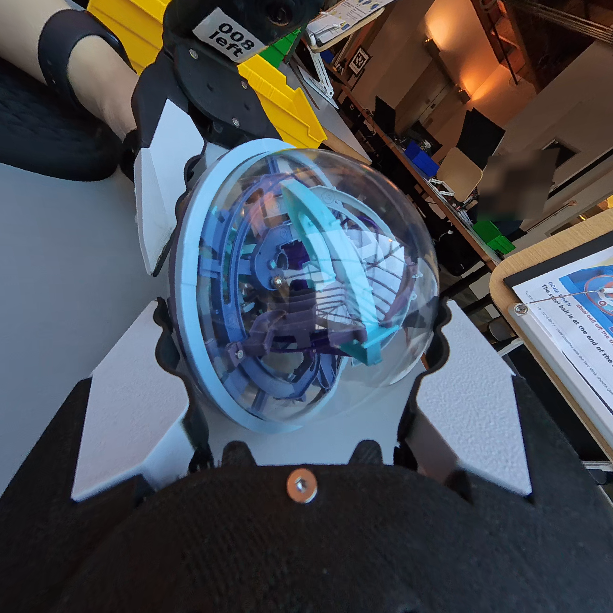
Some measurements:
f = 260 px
point x=224, y=50 z-depth (mm) = 175
point x=3, y=374 z-depth (mm) = 133
point x=224, y=186 z-depth (mm) = 109
point x=82, y=127 z-depth (mm) = 235
point x=344, y=290 z-depth (mm) = 102
point x=41, y=61 z-depth (mm) = 199
